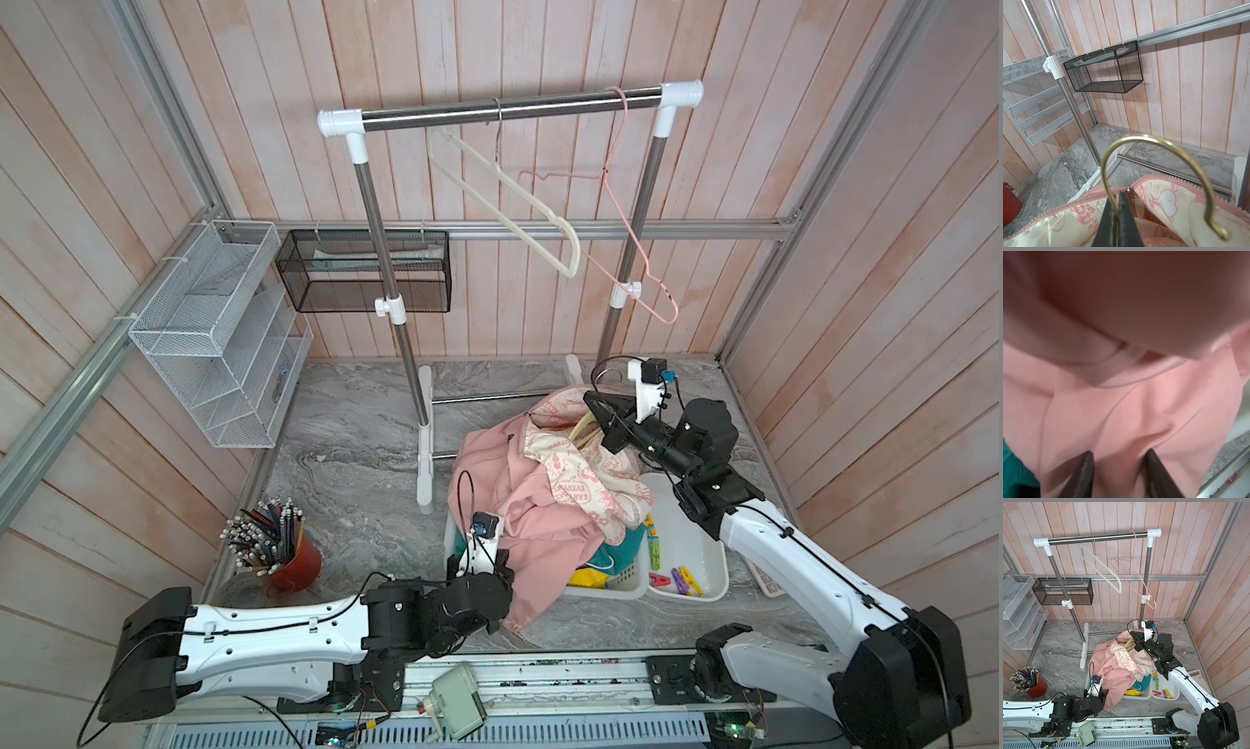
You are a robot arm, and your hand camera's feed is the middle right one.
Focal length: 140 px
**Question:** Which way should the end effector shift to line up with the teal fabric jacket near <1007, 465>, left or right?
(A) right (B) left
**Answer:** (B) left

